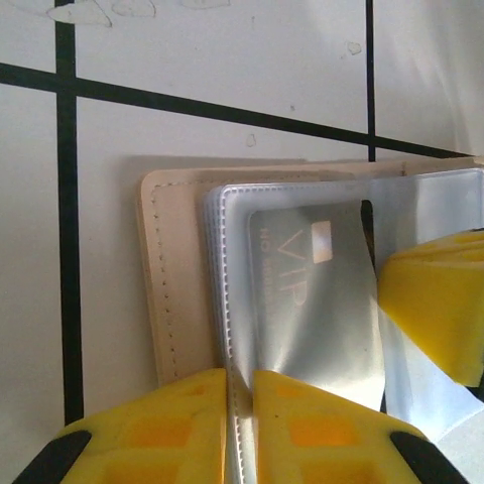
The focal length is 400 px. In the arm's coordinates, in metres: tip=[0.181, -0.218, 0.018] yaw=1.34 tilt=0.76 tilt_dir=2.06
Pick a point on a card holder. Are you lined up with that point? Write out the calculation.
Card holder: pixel (175, 282)
Spot straight below the gripper: (234, 387)
Offset right in the image ≈ -0.012 m
Offset up in the image ≈ 0.026 m
Image right, in the arm's axes = (cos(yaw), sin(yaw)) = (cos(1.34), sin(1.34)) = (0.229, 0.973)
Image up, in the arm's axes = (-sin(yaw), cos(yaw)) = (-0.973, 0.229)
Move = offset right × image right + offset up × image up = -0.012 × (0.229, 0.973) + 0.026 × (-0.973, 0.229) = (-0.028, -0.006) m
New position = tip + move = (0.181, -0.218) + (-0.028, -0.006) = (0.153, -0.224) m
Distance to move = √((-0.028)² + (-0.006)²) = 0.029 m
Lined up (within 0.02 m)? 0.029 ≥ 0.02, so no
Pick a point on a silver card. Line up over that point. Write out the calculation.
Silver card: pixel (310, 303)
Spot straight below the gripper: (234, 387)
Offset right in the image ≈ 0.024 m
Offset up in the image ≈ 0.019 m
Image right, in the arm's axes = (cos(yaw), sin(yaw)) = (cos(1.34), sin(1.34)) = (0.229, 0.973)
Image up, in the arm's axes = (-sin(yaw), cos(yaw)) = (-0.973, 0.229)
Move = offset right × image right + offset up × image up = 0.024 × (0.229, 0.973) + 0.019 × (-0.973, 0.229) = (-0.013, 0.028) m
New position = tip + move = (0.181, -0.218) + (-0.013, 0.028) = (0.168, -0.190) m
Distance to move = √((-0.013)² + 0.028²) = 0.031 m
Lined up before the move (within 0.02 m)? 0.031 ≥ 0.02, so no
